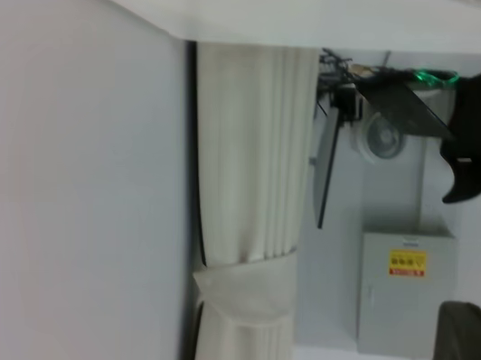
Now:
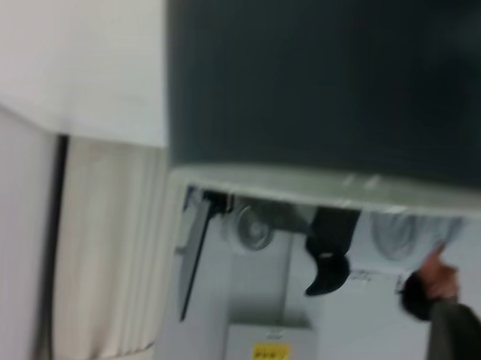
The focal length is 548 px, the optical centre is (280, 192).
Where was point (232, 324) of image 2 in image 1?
[367, 232]
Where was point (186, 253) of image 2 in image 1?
[317, 165]
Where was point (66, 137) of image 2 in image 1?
[195, 46]
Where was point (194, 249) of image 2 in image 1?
[326, 160]
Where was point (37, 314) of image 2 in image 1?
[187, 222]
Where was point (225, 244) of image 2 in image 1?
[356, 154]
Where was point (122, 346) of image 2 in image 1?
[268, 250]
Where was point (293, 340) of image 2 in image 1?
[431, 247]
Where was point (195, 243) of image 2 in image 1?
[326, 152]
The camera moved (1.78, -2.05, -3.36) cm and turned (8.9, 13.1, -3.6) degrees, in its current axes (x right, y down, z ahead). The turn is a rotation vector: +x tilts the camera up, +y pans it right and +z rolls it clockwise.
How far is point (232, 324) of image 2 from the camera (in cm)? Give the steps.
Same point in image 1: (367, 232)
Lens distortion: small
Corrected for the turn = (367, 232) rotated by (-8.9, -13.1, 3.6) degrees = (236, 320)
Shift in x = 236 - 232 = 4 px, too small to triangulate
Estimated depth ≈ 287.7 cm
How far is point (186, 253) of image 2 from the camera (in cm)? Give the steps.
Same point in image 1: (317, 165)
Lens distortion: small
Corrected for the turn = (317, 165) rotated by (-8.9, -13.1, 3.6) degrees = (190, 249)
Shift in x = 190 - 186 = 4 px, too small to triangulate
Estimated depth ≈ 183.7 cm
